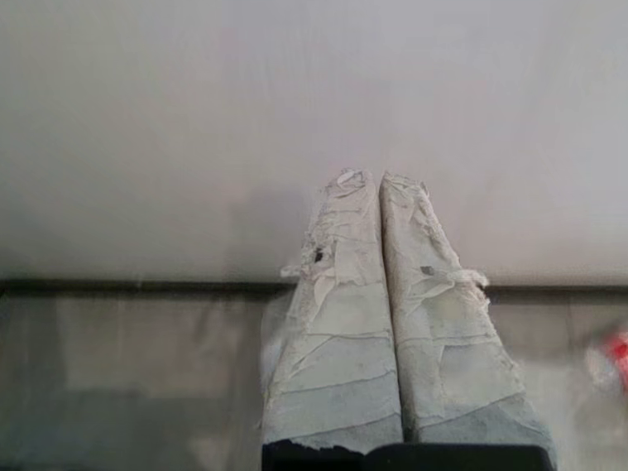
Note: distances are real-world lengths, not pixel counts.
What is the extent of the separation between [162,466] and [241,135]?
1.479ft

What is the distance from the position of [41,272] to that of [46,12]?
0.485 m

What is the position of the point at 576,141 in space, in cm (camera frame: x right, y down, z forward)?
(21.3, -7.6, 42.7)

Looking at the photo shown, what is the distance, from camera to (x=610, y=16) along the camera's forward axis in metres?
0.314

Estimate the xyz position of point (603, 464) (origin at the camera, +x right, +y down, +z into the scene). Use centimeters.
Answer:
(34.8, 27.5, 63.7)

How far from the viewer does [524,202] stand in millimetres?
515

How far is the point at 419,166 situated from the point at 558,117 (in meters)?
0.119

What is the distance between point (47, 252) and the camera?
66.4 centimetres

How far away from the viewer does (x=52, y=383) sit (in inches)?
28.30

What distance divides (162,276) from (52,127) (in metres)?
0.335

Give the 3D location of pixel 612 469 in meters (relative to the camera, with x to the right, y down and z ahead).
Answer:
(0.357, 0.280, 0.634)

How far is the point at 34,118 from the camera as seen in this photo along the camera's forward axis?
0.424 meters

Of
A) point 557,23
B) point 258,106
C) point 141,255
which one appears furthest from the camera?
point 141,255

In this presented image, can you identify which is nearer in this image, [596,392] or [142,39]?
[142,39]

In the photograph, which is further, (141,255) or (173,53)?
(141,255)

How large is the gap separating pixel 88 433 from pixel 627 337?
69.1cm

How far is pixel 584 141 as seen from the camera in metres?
0.427

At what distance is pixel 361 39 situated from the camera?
13.30 inches

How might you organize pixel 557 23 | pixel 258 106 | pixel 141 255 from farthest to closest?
pixel 141 255 → pixel 258 106 → pixel 557 23

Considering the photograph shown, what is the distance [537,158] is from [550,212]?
105 millimetres

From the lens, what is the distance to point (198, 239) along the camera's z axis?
2.034 ft

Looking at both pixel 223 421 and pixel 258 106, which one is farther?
pixel 223 421

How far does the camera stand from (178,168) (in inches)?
18.98
